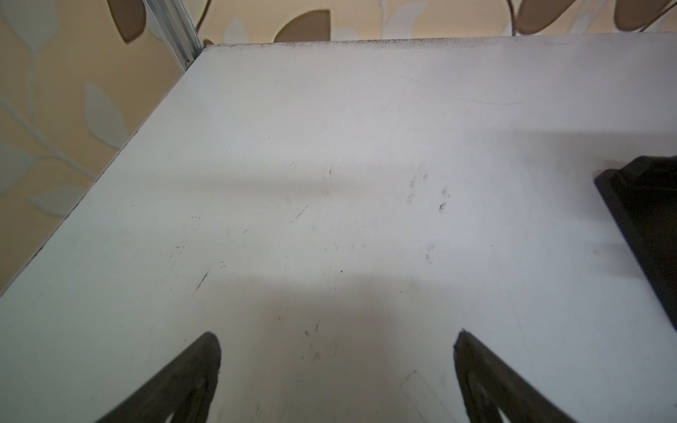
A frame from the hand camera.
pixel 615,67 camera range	26.6 centimeters
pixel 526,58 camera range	28.8 centimeters
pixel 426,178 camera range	19.9 centimeters
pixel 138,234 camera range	18.9 centimeters
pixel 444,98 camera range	25.6 centimeters
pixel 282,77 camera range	30.5 centimeters
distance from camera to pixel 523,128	22.4 centimeters
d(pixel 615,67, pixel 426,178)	27.8 centimeters
